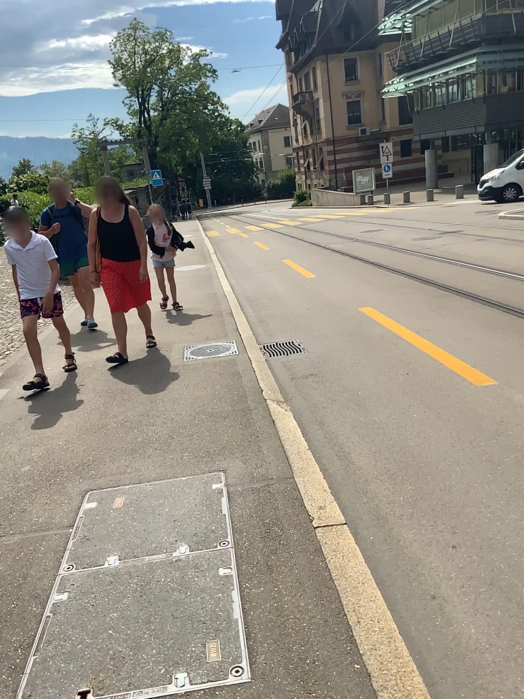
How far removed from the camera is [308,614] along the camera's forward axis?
2018 mm

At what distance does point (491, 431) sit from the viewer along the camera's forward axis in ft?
11.1

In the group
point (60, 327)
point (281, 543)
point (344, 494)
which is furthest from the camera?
point (60, 327)

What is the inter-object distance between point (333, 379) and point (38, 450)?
219cm

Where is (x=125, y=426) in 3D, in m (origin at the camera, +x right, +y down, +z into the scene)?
(-0.89, 0.56, 3.83)

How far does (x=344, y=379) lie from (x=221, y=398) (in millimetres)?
991

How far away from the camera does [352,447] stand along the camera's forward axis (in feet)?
11.2

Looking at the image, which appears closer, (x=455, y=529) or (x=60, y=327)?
(x=455, y=529)

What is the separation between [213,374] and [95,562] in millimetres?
2440

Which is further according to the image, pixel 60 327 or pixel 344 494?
pixel 60 327

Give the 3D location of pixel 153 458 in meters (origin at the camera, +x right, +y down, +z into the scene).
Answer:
(-0.62, 0.67, 3.34)

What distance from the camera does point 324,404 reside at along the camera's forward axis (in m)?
4.08

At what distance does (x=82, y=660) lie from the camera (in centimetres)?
190

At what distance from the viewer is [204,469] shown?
124 inches

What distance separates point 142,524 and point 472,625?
4.78ft

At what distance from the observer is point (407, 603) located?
2137 mm

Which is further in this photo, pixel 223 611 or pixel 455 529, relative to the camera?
pixel 455 529

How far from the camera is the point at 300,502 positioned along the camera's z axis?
2742 mm

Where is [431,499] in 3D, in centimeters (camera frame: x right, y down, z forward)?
(82, 75, 278)

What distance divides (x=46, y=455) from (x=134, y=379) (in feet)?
4.48

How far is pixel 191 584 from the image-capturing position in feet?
7.34

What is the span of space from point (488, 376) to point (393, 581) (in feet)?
7.80

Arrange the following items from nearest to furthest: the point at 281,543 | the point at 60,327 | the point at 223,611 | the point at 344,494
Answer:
the point at 223,611
the point at 281,543
the point at 344,494
the point at 60,327
